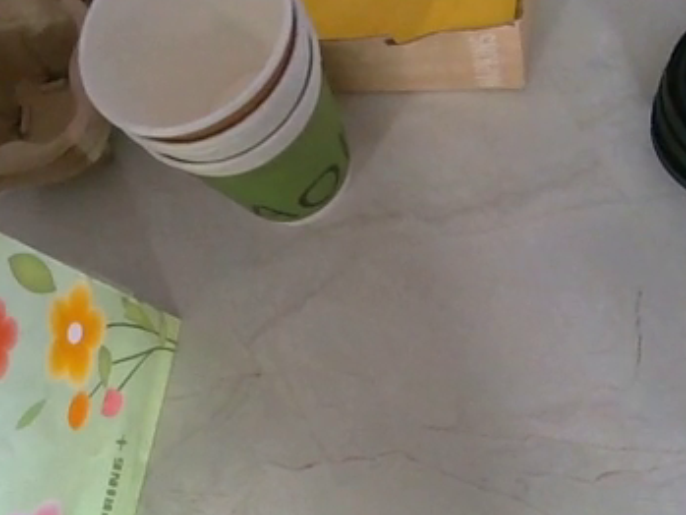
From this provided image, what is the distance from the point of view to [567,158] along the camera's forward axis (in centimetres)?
39.0

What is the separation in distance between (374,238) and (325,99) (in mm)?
90

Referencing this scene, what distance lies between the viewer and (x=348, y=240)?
1.336 feet

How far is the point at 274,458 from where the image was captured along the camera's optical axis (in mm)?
383

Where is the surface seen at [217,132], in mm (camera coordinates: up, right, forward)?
(46, -47, 290)

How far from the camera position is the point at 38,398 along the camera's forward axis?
12.04 inches

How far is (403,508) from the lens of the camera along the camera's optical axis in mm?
360

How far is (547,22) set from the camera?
414mm

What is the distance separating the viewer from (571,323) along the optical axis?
1.199 feet

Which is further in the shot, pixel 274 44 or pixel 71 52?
pixel 71 52

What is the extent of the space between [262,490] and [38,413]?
0.403 feet

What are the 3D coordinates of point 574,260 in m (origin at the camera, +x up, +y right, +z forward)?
(-0.002, 0.111, 0.374)

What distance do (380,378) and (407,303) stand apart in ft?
0.131

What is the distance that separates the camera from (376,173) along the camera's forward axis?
1.358 feet

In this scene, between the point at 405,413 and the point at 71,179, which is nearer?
the point at 405,413

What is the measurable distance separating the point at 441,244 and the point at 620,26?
0.478 feet

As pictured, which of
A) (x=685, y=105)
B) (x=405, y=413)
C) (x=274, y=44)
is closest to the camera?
(x=274, y=44)

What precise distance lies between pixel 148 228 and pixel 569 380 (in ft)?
0.797

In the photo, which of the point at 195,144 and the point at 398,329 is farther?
the point at 398,329

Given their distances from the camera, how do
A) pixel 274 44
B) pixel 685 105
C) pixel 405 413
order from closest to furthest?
1. pixel 274 44
2. pixel 685 105
3. pixel 405 413

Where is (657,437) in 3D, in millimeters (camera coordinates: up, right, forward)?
(-80, 140, 341)

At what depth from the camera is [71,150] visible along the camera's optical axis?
404mm

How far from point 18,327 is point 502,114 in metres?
0.256
